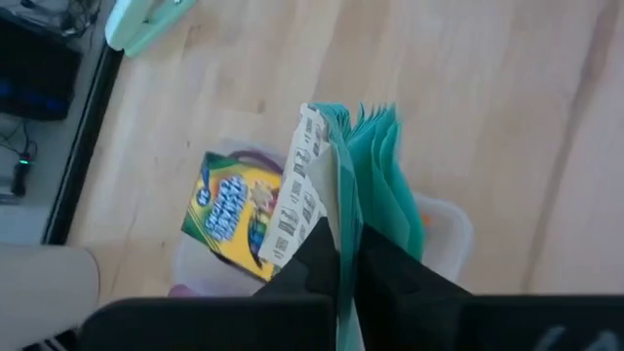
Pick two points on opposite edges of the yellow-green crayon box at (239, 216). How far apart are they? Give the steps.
Physical size ≈ 7.3 cm
Opposite edges: (226, 257), (255, 167)
Size in the image = √((255 − 226)² + (257 − 167)²) = 95 px
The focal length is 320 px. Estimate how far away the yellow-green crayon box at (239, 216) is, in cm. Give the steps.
Distance = focal length × physical size ÷ size in the image = 320 × 7.3 ÷ 95 = 24.6 cm
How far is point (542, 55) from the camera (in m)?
0.214
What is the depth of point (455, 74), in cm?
23.6
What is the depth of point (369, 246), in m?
0.083
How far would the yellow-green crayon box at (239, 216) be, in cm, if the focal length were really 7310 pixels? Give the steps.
Distance = focal length × physical size ÷ size in the image = 7310 × 7.3 ÷ 95 = 561.7 cm
